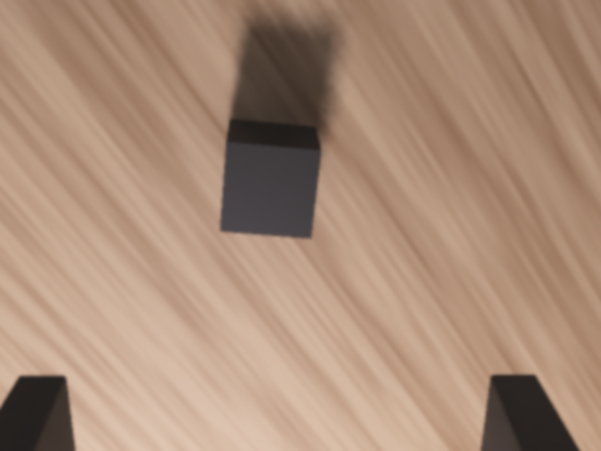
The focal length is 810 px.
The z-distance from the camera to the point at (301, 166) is 22.5 cm.
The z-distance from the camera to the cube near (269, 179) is 22.6 cm.
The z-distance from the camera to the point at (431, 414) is 28.9 cm.
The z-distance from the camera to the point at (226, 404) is 28.4 cm.
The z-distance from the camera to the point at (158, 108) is 24.5 cm.
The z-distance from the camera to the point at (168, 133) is 24.7 cm.
